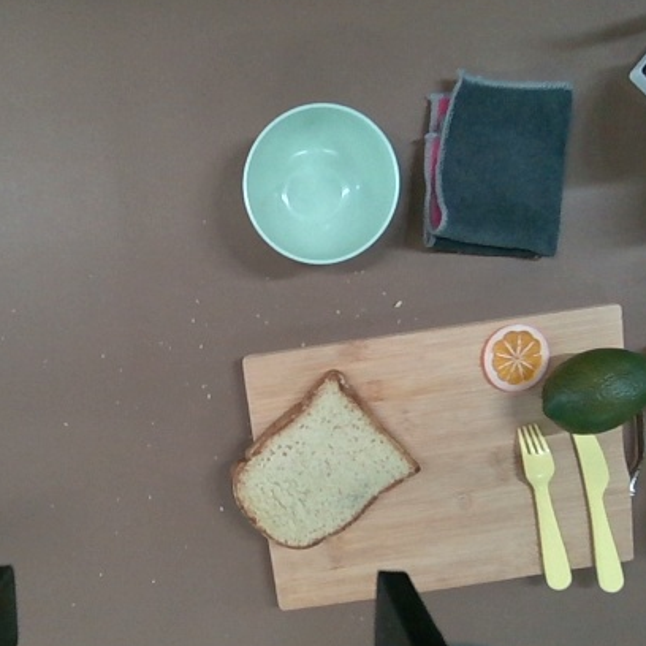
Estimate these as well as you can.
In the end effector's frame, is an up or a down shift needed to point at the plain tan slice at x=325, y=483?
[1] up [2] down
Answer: 2
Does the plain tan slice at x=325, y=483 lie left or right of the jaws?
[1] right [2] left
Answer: 1
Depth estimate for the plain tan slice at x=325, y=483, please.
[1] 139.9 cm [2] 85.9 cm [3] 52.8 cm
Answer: 3
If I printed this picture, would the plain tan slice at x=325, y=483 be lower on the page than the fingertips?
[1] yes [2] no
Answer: 2
